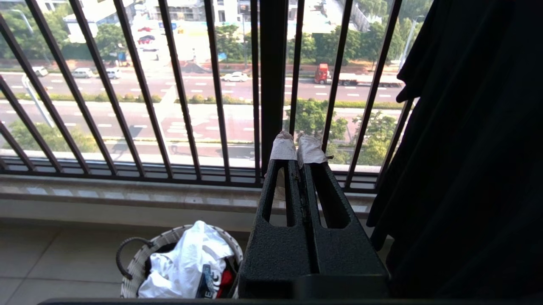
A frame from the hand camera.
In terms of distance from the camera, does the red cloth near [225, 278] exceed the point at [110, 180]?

Nope

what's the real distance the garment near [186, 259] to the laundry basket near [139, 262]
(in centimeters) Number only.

23.6

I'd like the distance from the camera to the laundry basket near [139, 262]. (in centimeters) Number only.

93.3

